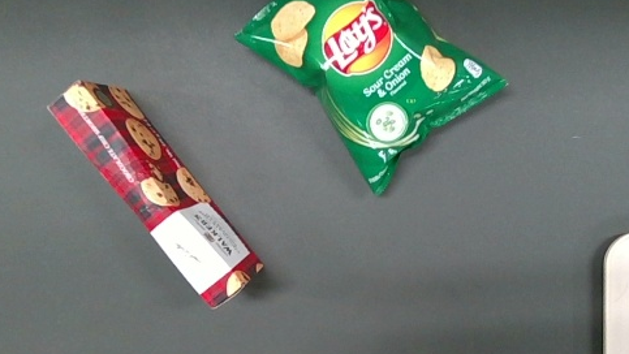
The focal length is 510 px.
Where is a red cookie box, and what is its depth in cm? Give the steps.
Pixel: (156, 193)
Opposite edges: (73, 83), (241, 289)
Size in pixels = √((241 - 73)² + (289 - 83)²) = 266 px
Physical size ≈ 23.8 cm
Depth = focal length · physical size / size in pixels = 510 · 23.8 / 266 = 45.6 cm
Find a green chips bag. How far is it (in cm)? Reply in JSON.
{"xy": [373, 44], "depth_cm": 44.0}
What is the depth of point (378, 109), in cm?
46.1
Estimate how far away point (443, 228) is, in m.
0.543
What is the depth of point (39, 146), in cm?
53.8
